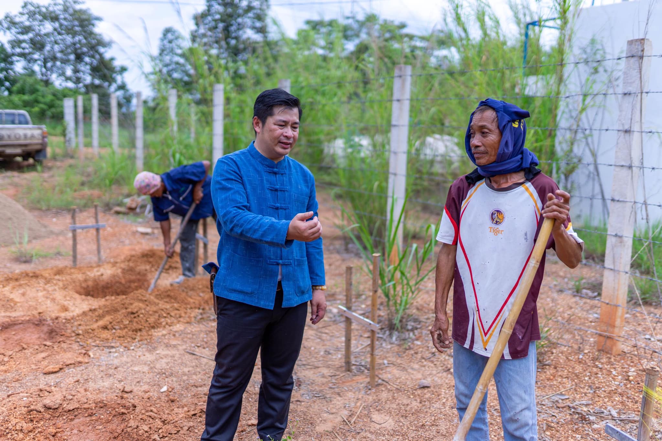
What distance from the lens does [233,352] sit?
2.13 metres

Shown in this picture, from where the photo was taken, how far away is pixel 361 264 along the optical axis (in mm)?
5340

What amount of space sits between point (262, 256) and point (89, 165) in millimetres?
10673

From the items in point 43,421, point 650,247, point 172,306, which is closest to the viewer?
point 43,421

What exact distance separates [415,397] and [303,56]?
221 inches

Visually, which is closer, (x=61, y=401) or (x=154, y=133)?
(x=61, y=401)

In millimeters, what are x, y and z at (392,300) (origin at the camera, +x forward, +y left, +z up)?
(3682, -445, -580)

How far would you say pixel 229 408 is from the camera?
2174 millimetres

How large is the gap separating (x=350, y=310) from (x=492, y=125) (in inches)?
67.6

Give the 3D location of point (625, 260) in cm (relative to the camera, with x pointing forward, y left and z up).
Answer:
(303, -175, -24)

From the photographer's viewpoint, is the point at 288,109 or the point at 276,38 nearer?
the point at 288,109

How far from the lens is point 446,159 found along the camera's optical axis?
5.69 metres

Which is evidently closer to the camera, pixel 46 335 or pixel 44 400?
pixel 44 400

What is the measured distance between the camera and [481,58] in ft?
14.9

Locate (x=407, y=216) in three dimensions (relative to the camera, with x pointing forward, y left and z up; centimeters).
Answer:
(552, -83, 4)

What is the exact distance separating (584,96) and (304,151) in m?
3.72

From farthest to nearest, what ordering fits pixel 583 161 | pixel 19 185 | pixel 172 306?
pixel 19 185 > pixel 583 161 > pixel 172 306

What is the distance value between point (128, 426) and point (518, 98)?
3399 mm

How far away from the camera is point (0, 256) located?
5.78m

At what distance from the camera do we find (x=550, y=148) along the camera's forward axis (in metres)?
4.54

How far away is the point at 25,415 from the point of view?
264 centimetres

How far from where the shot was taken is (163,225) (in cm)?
475

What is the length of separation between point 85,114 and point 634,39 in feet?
59.0
